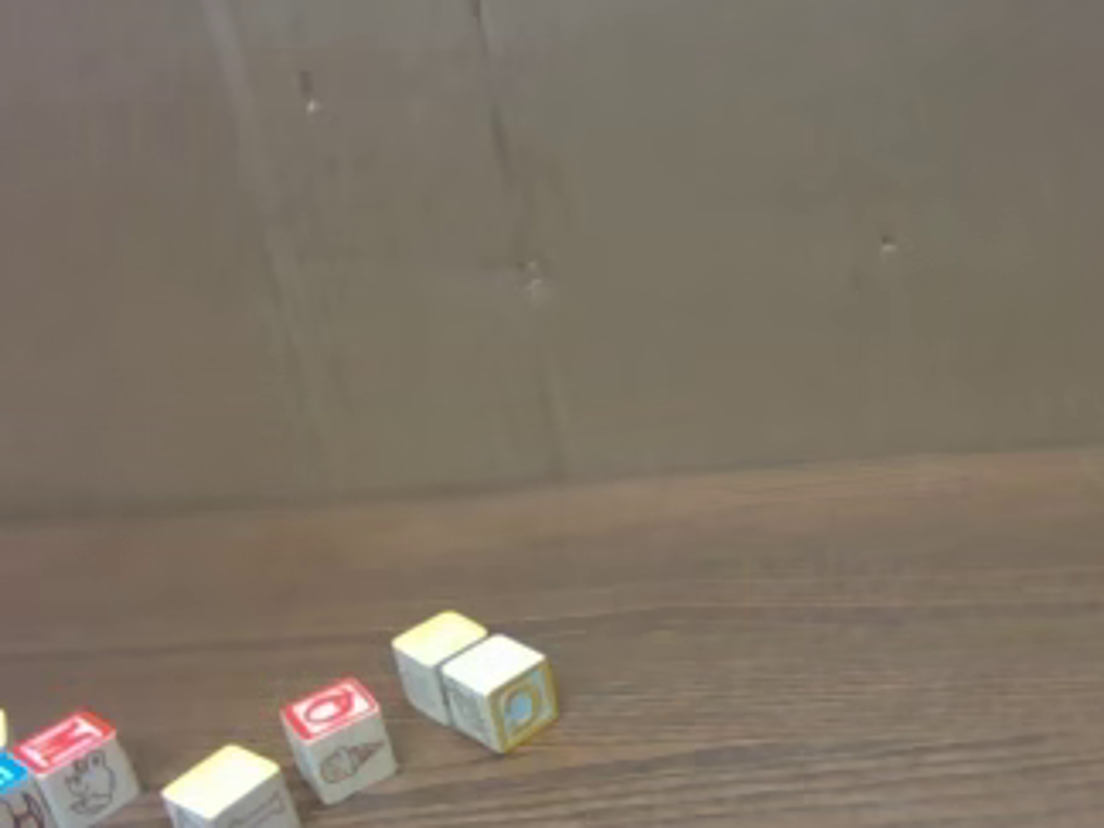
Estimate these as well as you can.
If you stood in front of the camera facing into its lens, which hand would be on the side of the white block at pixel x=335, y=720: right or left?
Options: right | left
right
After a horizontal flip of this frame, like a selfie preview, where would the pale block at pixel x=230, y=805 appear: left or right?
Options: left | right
right
